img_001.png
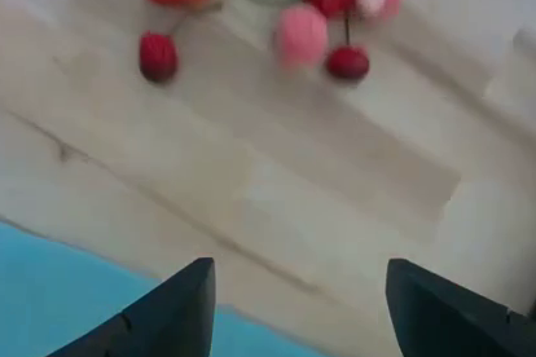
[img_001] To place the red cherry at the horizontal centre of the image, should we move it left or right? right
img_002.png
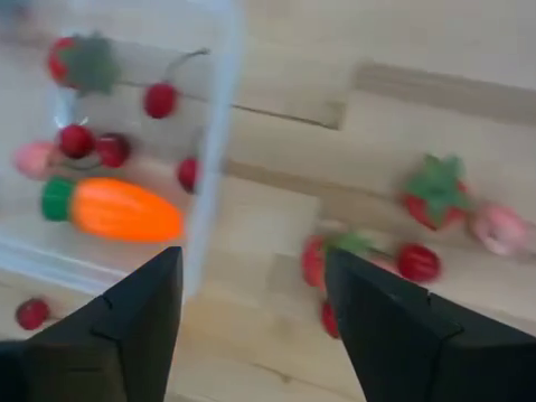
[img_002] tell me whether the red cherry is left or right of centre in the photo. right
